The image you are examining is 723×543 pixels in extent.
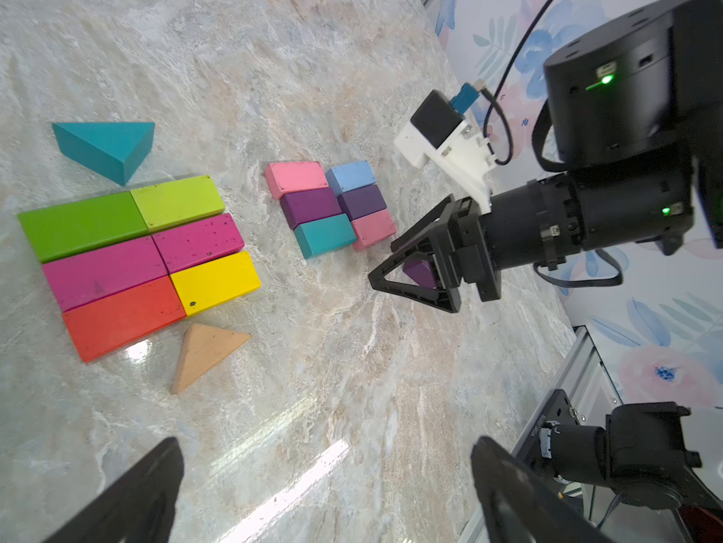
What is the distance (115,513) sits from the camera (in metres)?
0.059

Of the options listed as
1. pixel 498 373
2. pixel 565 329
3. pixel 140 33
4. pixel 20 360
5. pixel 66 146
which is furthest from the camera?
pixel 565 329

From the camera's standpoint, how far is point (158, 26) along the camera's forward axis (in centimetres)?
26.1

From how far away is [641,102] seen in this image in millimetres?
181

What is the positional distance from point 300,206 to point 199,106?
0.124 m

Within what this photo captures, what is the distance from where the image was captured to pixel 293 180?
290mm

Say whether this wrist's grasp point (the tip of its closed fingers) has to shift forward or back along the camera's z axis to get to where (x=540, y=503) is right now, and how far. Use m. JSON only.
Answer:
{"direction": "back", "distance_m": 0.024}

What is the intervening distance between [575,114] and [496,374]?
321 millimetres

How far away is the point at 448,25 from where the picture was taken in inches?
26.42

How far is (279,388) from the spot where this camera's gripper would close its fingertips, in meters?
0.159

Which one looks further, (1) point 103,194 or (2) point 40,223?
(1) point 103,194

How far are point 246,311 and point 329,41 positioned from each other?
0.372 metres

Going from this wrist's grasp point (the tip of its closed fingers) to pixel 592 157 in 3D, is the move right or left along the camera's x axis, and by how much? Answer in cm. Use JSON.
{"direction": "right", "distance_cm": 14.9}

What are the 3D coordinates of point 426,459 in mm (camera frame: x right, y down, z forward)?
(63, 177, 311)

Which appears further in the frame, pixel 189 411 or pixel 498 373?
pixel 498 373

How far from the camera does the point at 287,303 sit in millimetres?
263

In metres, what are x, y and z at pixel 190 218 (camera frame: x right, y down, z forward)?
(-0.131, -0.037, 0.218)

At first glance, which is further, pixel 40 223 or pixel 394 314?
pixel 394 314

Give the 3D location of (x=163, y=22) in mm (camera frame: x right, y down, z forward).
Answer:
(-185, -216, 266)

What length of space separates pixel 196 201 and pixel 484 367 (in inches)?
15.11

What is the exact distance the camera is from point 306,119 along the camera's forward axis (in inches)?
13.59

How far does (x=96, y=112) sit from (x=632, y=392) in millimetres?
884

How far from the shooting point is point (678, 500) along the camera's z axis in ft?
1.085

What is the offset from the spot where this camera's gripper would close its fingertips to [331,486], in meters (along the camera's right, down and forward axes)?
(-0.015, 0.111, 0.148)

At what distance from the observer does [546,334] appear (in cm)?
54.9

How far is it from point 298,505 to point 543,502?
210 millimetres

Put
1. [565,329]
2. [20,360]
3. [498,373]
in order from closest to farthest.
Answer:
[20,360]
[498,373]
[565,329]
